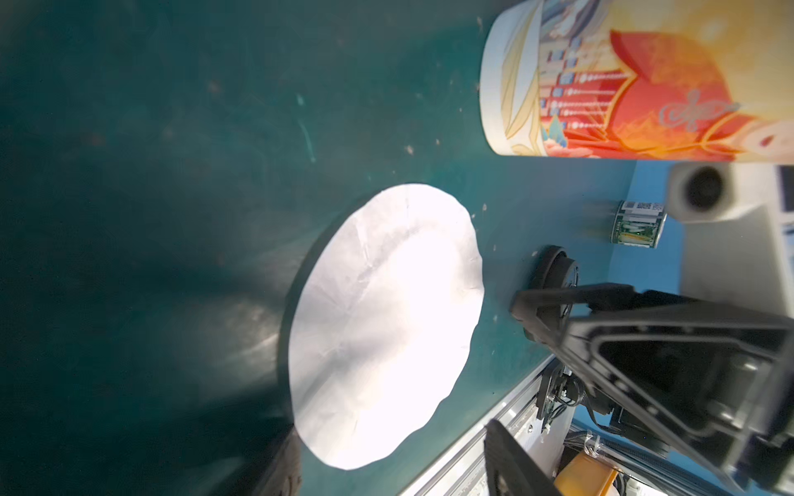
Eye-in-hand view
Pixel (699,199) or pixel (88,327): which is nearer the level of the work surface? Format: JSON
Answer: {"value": "pixel (88,327)"}
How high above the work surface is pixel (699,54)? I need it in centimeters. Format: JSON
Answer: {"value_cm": 7.0}
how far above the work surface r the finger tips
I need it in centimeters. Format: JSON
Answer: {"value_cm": 2.4}
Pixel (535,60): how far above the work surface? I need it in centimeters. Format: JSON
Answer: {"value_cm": 2.3}
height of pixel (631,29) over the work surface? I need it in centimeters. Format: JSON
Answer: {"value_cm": 5.3}
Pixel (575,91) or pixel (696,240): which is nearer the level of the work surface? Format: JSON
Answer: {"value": "pixel (575,91)"}
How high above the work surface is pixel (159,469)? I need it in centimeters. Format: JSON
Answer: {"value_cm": 0.0}
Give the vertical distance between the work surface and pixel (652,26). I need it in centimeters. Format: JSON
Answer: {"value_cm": 5.8}
